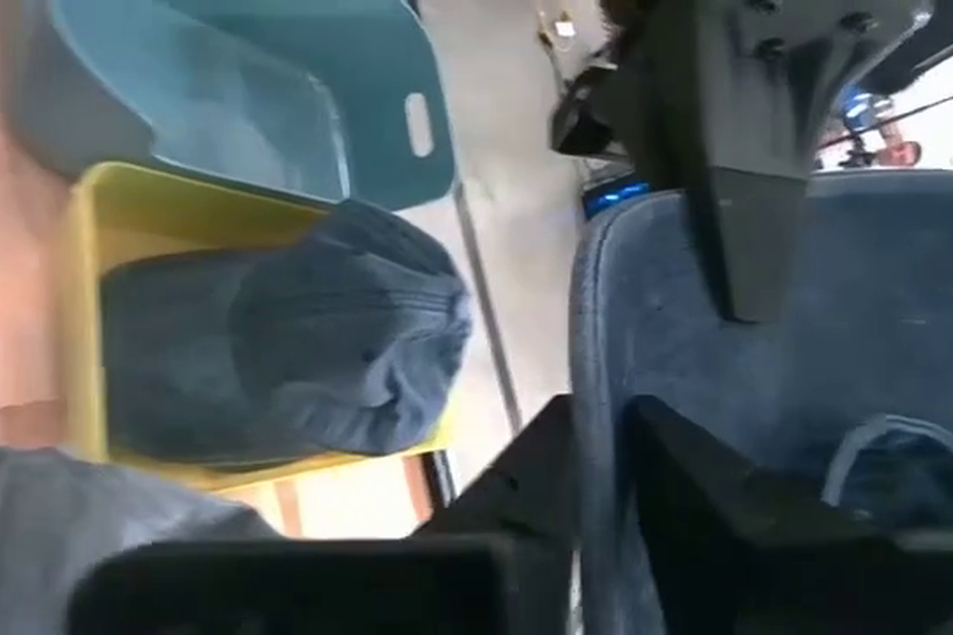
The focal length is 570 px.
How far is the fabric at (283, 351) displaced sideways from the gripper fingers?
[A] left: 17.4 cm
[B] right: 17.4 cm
[A] left: 17.4 cm
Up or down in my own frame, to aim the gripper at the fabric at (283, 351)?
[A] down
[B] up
[A] down
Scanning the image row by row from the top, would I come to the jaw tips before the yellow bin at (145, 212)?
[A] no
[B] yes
[A] no
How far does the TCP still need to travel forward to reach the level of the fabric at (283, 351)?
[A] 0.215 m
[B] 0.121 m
[A] 0.215 m
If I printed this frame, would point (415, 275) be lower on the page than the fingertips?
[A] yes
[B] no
[B] no
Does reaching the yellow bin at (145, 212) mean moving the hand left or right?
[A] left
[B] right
[A] left
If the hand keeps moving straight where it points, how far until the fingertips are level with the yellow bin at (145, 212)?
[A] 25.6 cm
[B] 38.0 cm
[A] 25.6 cm
